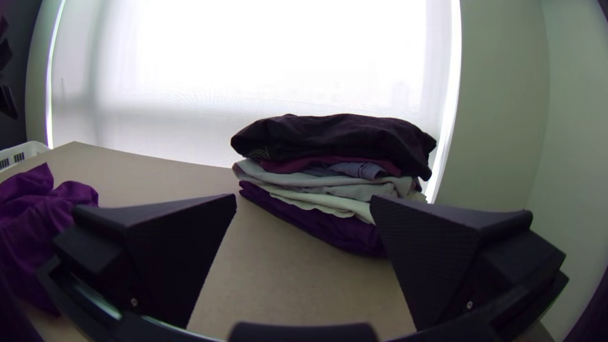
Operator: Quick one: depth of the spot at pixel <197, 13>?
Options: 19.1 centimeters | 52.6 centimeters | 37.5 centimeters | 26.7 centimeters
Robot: 52.6 centimeters
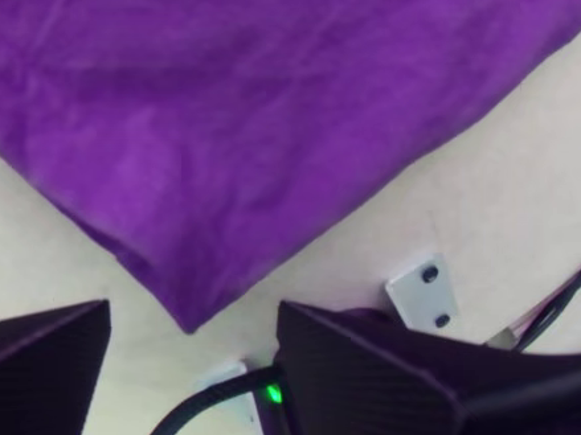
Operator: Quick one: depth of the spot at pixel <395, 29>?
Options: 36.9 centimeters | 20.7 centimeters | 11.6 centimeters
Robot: 11.6 centimeters
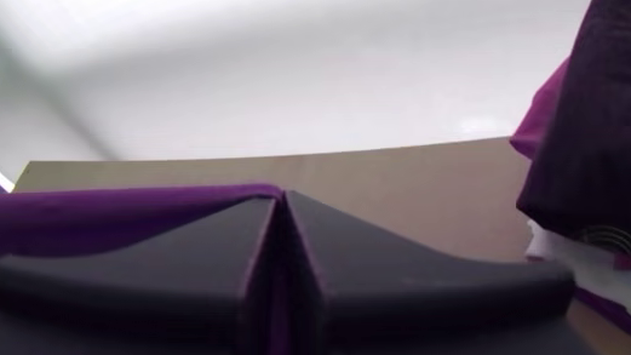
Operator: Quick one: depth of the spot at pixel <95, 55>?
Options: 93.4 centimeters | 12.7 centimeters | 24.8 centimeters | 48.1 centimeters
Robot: 48.1 centimeters
